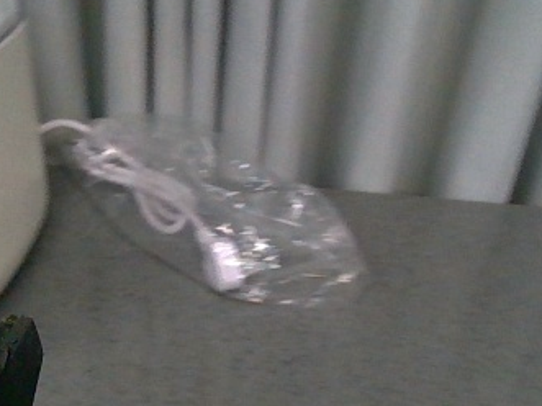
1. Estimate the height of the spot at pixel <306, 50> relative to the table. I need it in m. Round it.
About 0.13 meters.
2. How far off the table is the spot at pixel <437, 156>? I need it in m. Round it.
About 0.03 meters.
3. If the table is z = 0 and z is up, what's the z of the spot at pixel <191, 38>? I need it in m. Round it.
About 0.13 meters.
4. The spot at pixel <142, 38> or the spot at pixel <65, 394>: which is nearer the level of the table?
The spot at pixel <65, 394>.
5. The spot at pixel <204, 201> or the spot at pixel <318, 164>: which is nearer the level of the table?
The spot at pixel <318, 164>.
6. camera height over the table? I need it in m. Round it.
About 0.28 meters.
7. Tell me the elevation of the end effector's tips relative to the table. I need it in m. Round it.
About 0.21 meters.
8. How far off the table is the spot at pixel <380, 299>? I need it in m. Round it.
About 0.00 meters.
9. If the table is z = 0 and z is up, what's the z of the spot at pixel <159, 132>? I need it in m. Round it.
About 0.06 meters.
